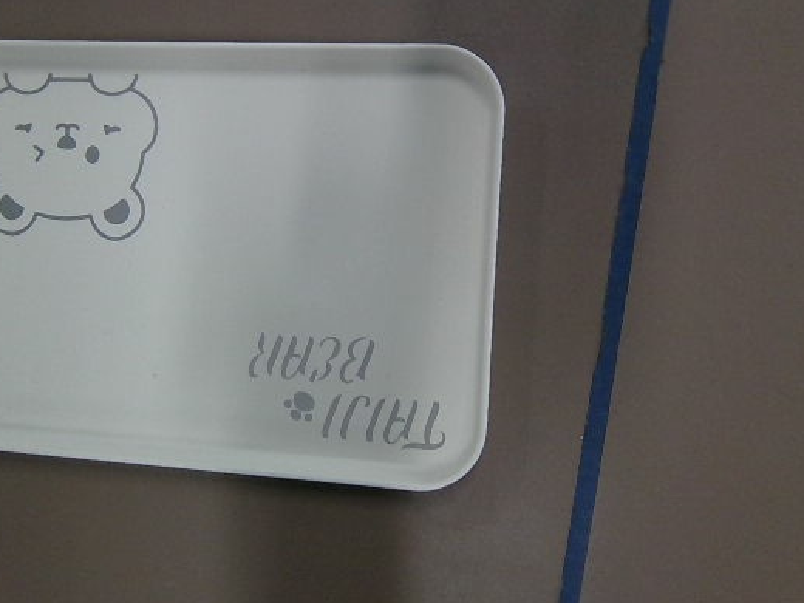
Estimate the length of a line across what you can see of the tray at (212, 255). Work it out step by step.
Actual size ≈ 22.4 cm
Opposite edges: (198, 468), (221, 44)
Size in the image = sqrt((221 - 198)^2 + (468 - 44)^2) = 425 px
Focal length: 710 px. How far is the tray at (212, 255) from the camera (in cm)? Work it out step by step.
Distance = focal length * actual size / size in the image = 710 * 22.4 / 425 = 37.4 cm
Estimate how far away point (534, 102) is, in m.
0.360
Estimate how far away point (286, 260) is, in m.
0.375
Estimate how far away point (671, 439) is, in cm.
35.1
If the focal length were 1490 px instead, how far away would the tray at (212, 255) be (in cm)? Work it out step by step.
Distance = focal length * actual size / size in the image = 1490 * 22.4 / 425 = 78.5 cm
